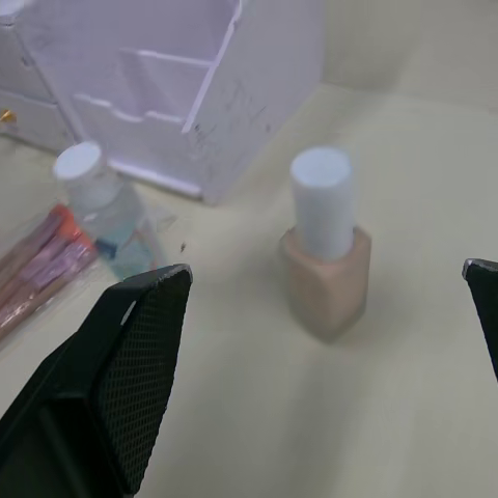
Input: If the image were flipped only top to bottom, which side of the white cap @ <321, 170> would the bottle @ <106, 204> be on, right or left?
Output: Left
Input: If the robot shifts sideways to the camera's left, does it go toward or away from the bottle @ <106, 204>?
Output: Toward
